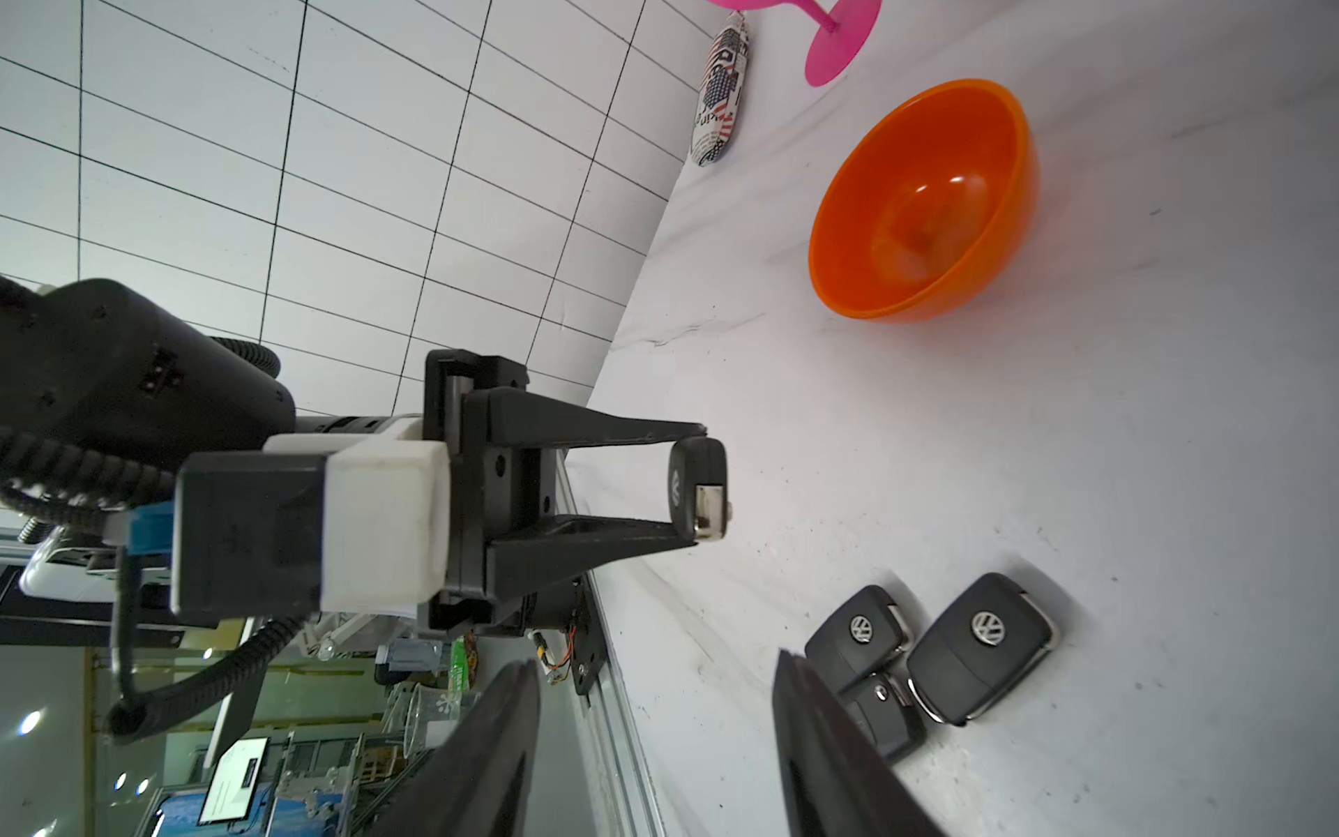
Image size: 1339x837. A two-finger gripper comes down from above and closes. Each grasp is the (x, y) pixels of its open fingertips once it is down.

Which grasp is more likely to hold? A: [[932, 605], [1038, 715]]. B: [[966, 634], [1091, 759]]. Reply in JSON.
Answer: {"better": "A", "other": "finger_hits_object"}

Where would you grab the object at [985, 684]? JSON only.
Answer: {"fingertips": [[931, 601], [1038, 721]]}

